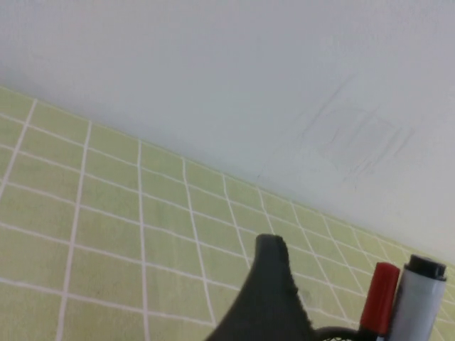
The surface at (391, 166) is 8.8 centimeters above the table.
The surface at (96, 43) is 6.8 centimeters above the table.
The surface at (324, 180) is 3.7 centimeters above the table.
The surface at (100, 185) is 0.0 centimeters above the table.
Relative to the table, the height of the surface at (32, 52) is 3.7 centimeters.
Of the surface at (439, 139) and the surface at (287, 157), the surface at (439, 139) is higher.
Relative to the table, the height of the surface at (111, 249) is 0.0 centimeters.
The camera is 19.3 centimeters above the table.
